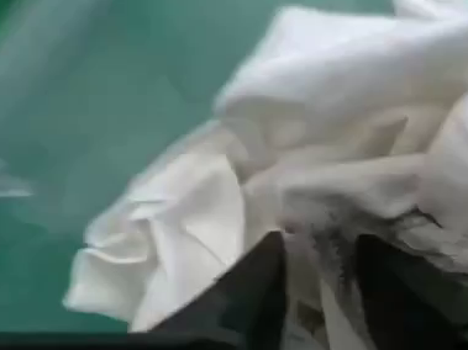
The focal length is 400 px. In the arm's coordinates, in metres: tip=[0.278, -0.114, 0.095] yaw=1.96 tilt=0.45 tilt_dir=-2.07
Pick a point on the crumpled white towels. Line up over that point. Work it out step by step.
Crumpled white towels: pixel (432, 168)
Spot straight below the gripper: (328, 248)
Gap right in the image: about 0.026 m
Gap up in the image: about 0.022 m
Image right, in the arm's axes = (cos(yaw), sin(yaw)) = (cos(1.96), sin(1.96)) = (-0.379, 0.925)
Image up, in the arm's axes = (-sin(yaw), cos(yaw)) = (-0.925, -0.379)
Move = gap right * image right + gap up * image up = 0.026 * (-0.379, 0.925) + 0.022 * (-0.925, -0.379) = (-0.030, 0.016) m
Target = tip + move = (0.278, -0.114) + (-0.030, 0.016) = (0.248, -0.098) m
Length of the move = sqrt((-0.030)^2 + 0.016^2) = 0.034 m
Already lined up (within 0.02 m)? 0.034 >= 0.02, so no
